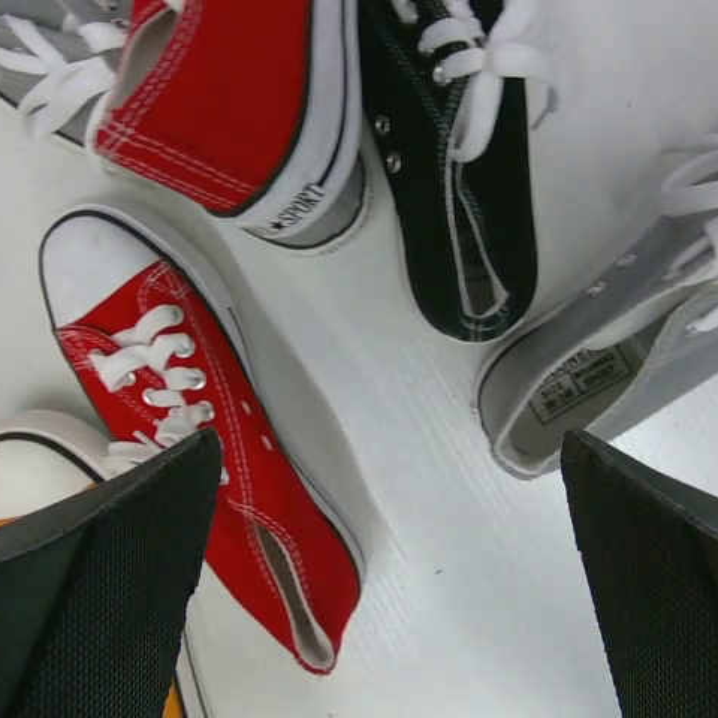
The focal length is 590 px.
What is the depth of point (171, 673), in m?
0.116
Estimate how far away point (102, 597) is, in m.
0.089
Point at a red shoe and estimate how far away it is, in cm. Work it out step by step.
Position in the image: (144, 314)
Endpoints: (84, 207), (323, 673)
Size in pixels = √((323 - 84)² + (673 - 207)²) = 524 px
Physical size ≈ 23.9 cm
Distance = focal length × physical size / size in pixels = 590 × 23.9 / 524 = 26.9 cm
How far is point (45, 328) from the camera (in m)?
0.325
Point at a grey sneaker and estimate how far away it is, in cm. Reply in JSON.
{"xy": [30, 51], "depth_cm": 26.0}
